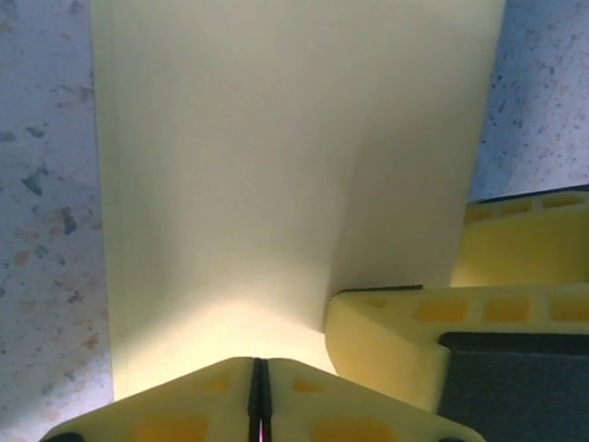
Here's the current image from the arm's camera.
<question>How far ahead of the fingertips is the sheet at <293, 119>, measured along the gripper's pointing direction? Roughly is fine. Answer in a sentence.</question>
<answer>The axial distance from the jaws to the sheet at <293, 119> is 3 cm.</answer>
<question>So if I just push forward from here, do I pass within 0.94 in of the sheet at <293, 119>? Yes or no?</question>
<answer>no</answer>
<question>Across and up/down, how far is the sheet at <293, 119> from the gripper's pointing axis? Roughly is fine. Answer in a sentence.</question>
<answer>Move the gripper 1 cm to the right and 4 cm up.</answer>
